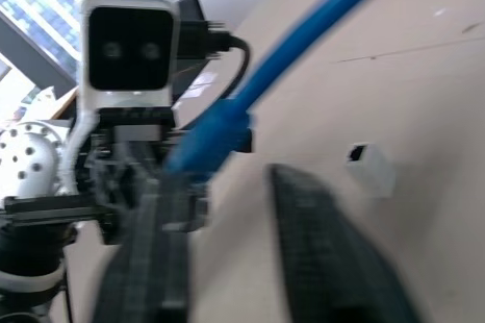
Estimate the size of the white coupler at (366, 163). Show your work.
Physical size ≈ 3.6 cm
Endpoints: (352, 147), (392, 192)
Apparent size = sqrt((392 - 352)^2 + (192 - 147)^2) = 60 px
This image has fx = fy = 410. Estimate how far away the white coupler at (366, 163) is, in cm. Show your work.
Depth = focal length * physical size / apparent size = 410 * 3.6 / 60 = 24.6 cm
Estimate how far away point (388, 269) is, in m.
0.067
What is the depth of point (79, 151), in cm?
22.3
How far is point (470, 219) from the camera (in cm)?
20.9
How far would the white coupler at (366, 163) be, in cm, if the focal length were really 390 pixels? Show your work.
Depth = focal length * physical size / apparent size = 390 * 3.6 / 60 = 23.4 cm
